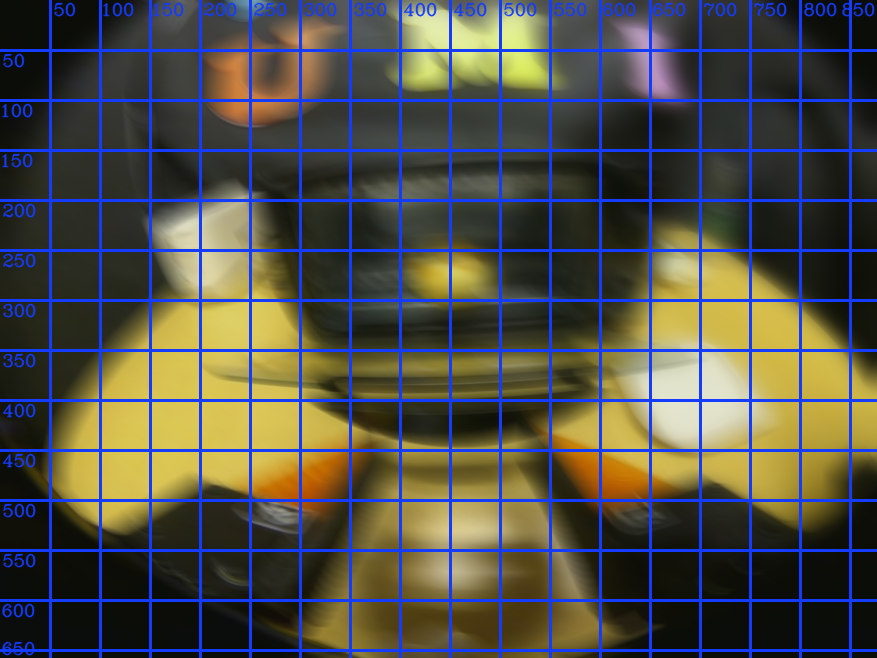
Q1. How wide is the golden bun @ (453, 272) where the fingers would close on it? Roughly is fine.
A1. 6 centimetres

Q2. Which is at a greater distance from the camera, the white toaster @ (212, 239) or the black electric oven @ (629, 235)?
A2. The white toaster

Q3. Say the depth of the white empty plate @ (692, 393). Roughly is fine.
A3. 22 centimetres

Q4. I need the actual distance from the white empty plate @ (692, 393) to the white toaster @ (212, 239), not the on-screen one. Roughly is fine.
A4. 60 centimetres

